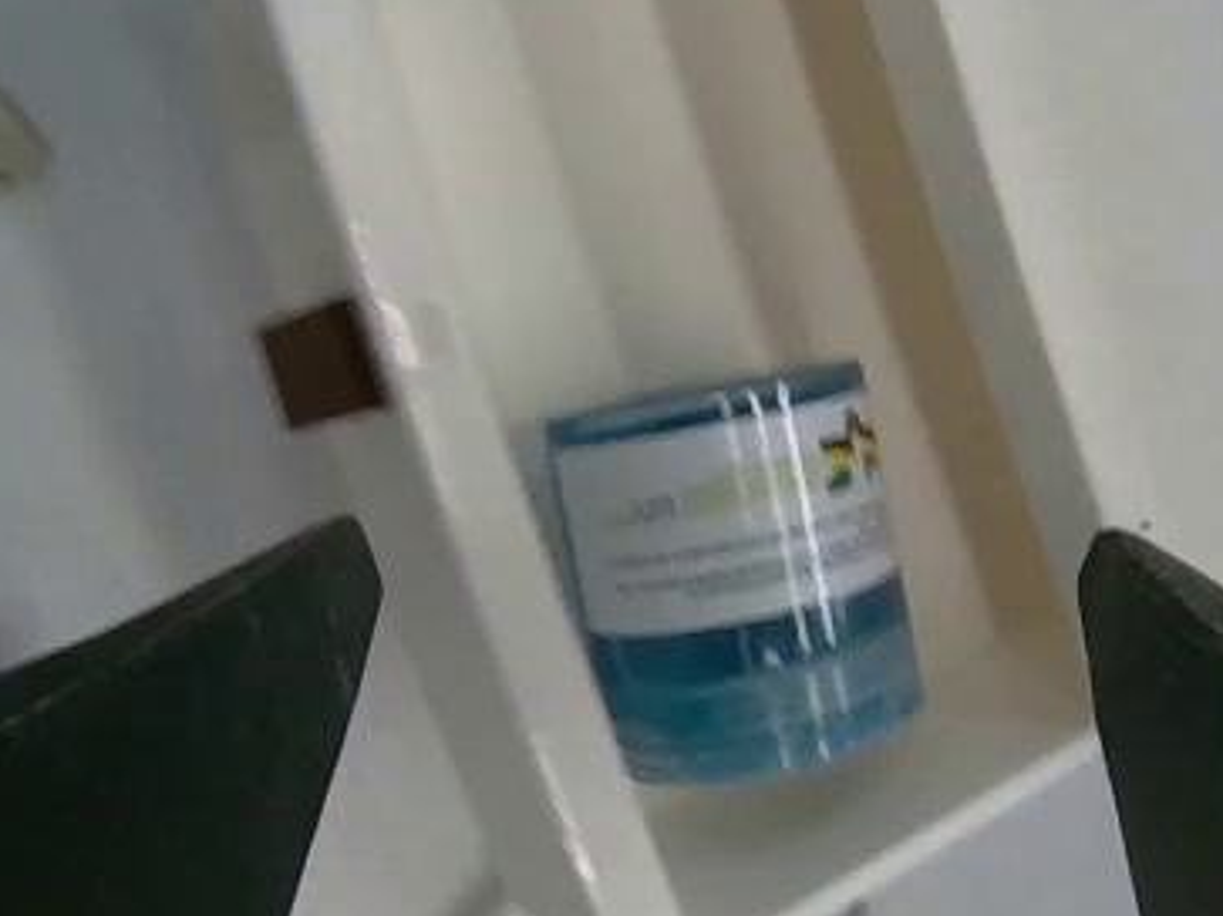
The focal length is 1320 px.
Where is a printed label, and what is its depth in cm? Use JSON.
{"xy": [729, 523], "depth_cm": 22.9}
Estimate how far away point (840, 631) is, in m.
0.236
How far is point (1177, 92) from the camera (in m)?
0.265
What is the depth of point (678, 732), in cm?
23.1
